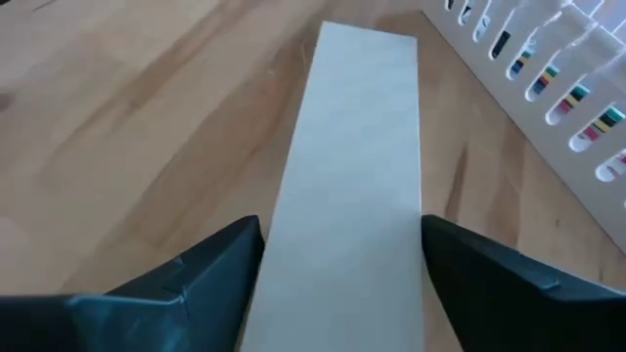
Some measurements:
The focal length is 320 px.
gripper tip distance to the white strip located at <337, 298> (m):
0.026
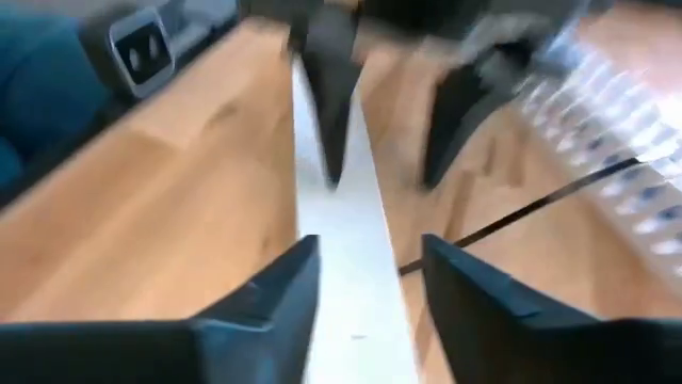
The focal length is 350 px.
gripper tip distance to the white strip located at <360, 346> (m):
0.072
